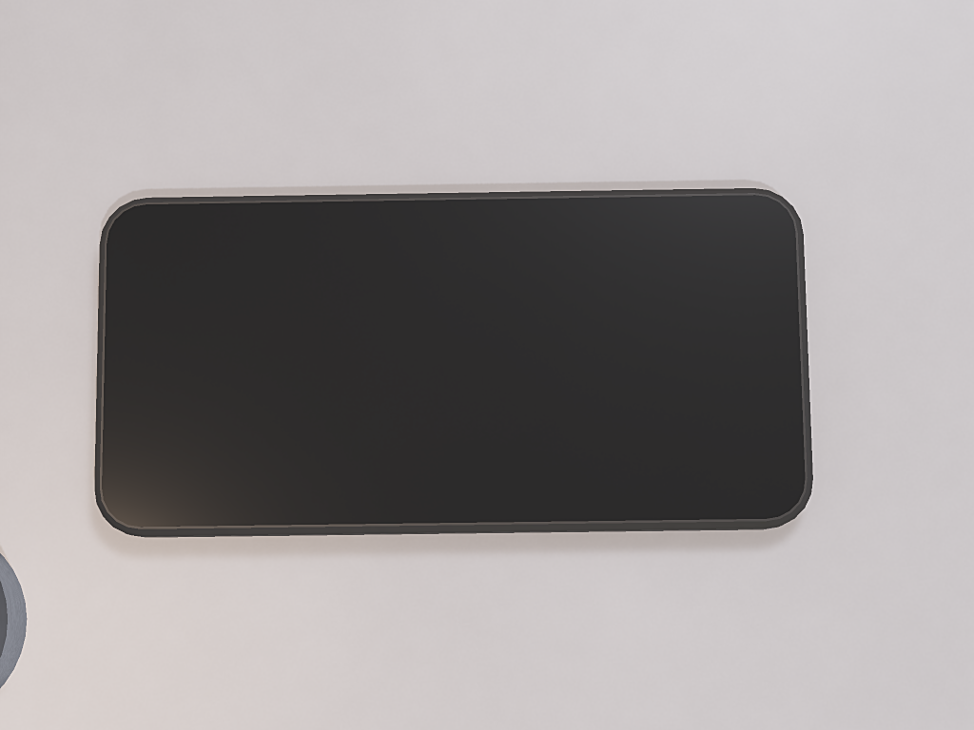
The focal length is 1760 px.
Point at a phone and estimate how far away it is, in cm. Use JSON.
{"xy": [453, 363], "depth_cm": 38.3}
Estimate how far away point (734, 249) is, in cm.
38.6
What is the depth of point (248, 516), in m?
0.379
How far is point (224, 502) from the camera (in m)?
0.380
